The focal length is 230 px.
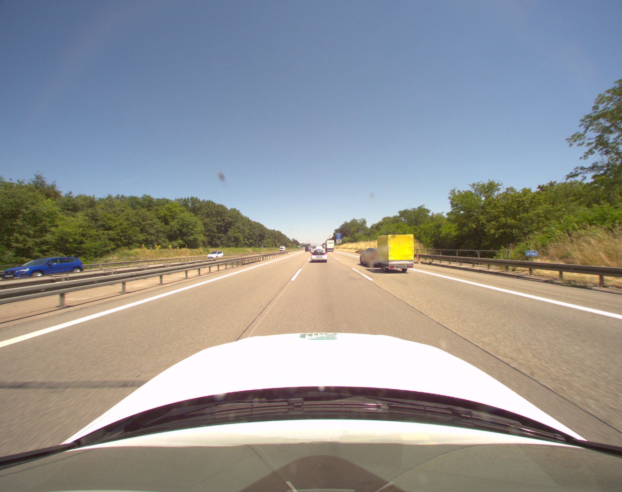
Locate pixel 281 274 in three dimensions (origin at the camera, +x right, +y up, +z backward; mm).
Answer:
(-1965, -1718, -13499)

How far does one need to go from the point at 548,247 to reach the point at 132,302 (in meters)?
19.8

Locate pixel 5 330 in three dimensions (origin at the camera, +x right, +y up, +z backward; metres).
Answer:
(-5.98, -1.63, -4.50)

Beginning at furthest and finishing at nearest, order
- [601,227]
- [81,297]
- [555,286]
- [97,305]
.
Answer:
[601,227] → [555,286] → [81,297] → [97,305]

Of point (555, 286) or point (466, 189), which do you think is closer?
point (555, 286)

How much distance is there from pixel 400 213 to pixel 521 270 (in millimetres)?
56317

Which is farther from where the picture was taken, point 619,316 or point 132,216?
point 132,216

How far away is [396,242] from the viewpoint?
40.7 ft

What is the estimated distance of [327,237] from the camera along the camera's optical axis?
79084 mm

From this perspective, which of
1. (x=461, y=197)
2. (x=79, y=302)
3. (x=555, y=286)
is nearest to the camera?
(x=79, y=302)

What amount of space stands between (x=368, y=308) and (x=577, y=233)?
14.5m

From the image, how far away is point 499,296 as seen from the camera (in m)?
7.00

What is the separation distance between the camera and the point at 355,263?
21802 mm

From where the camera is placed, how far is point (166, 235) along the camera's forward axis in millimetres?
67242

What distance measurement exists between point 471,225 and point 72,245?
205 ft

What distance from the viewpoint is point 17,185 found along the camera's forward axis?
110 ft

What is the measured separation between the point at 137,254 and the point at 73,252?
12580 millimetres

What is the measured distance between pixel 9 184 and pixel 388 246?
171 feet

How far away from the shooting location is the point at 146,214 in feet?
187

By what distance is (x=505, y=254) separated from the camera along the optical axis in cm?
1647

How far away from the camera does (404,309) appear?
5769 mm

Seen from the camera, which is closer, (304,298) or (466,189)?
(304,298)

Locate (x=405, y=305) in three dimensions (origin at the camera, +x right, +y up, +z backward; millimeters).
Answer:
(2368, -1564, -6086)
